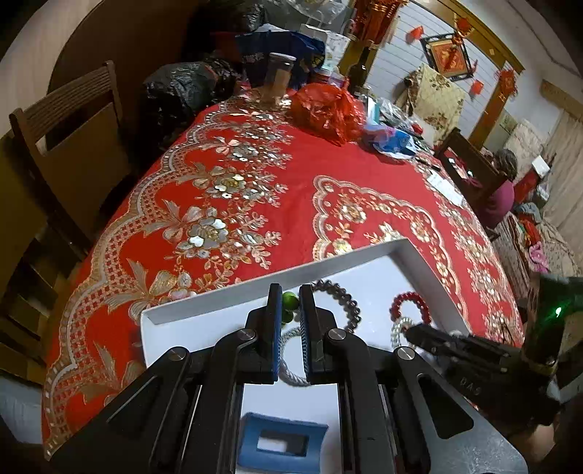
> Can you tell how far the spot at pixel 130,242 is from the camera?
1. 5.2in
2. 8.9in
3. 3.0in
2.
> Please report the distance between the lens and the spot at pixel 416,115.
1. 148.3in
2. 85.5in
2.
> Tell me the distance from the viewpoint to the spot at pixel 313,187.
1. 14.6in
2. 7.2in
1.
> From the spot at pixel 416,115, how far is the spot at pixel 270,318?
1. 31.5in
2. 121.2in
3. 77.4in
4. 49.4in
2.
